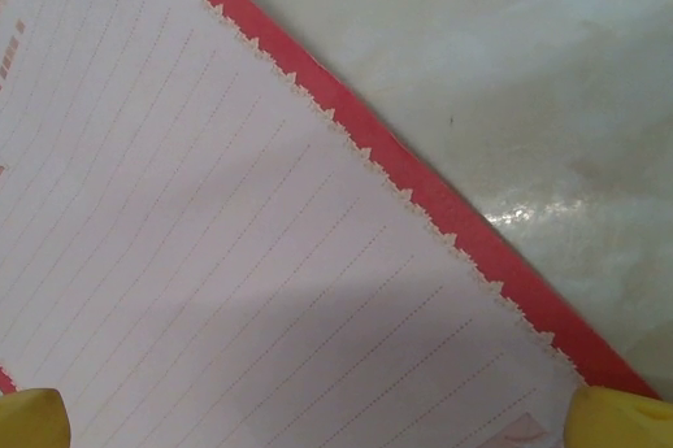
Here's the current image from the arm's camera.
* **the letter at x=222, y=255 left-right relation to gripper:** left
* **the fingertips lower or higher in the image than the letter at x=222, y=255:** lower
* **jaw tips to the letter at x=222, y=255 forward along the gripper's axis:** 6 centimetres
